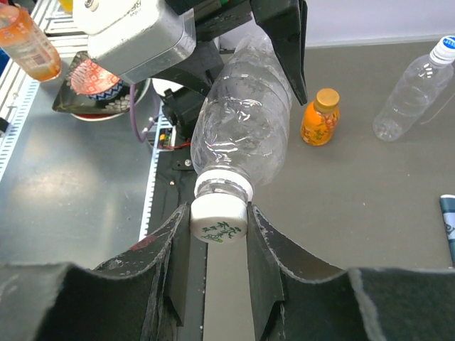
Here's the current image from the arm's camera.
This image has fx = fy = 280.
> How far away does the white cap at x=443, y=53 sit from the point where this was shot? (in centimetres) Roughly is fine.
roughly 38 centimetres
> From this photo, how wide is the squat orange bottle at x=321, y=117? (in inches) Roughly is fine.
roughly 2 inches
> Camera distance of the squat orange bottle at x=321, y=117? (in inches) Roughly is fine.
roughly 19 inches
